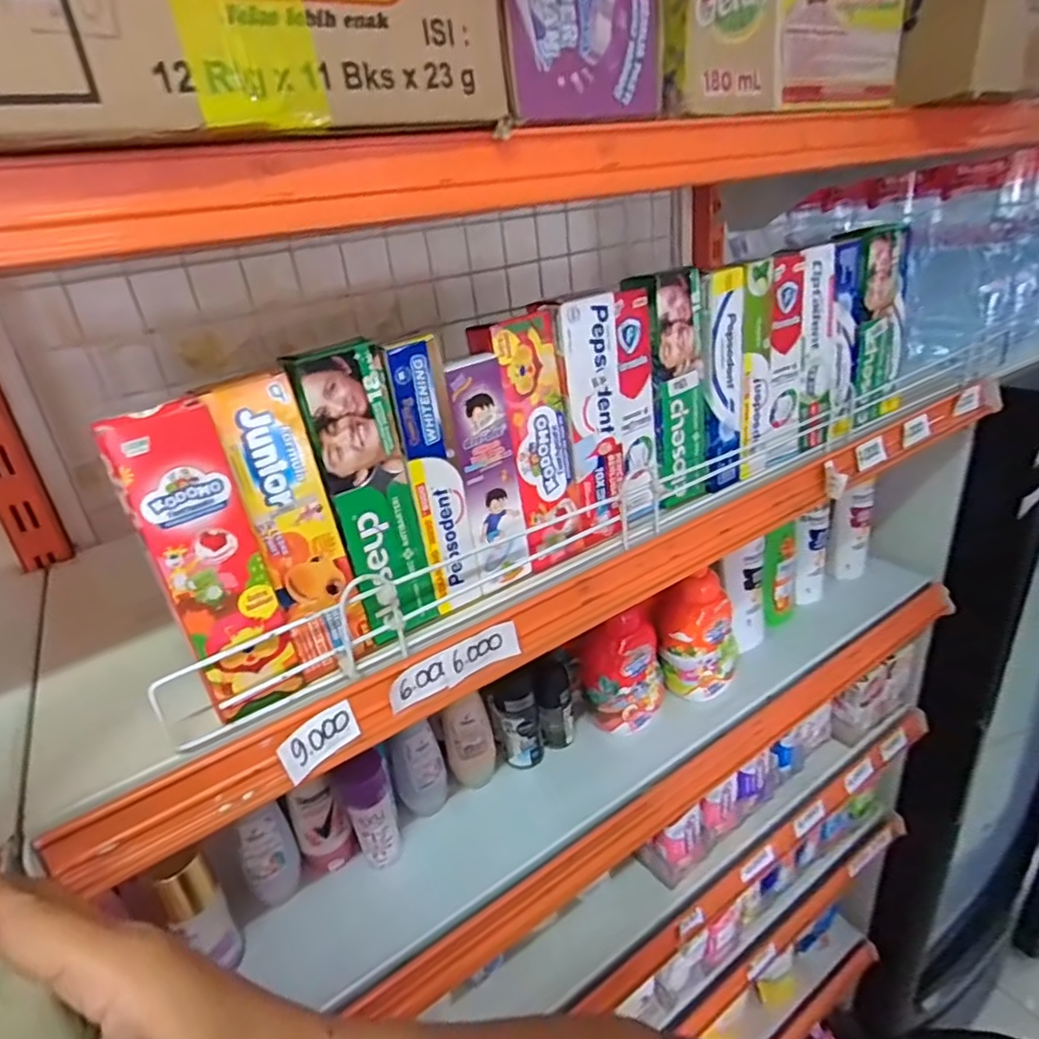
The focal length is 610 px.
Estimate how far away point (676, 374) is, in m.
0.434
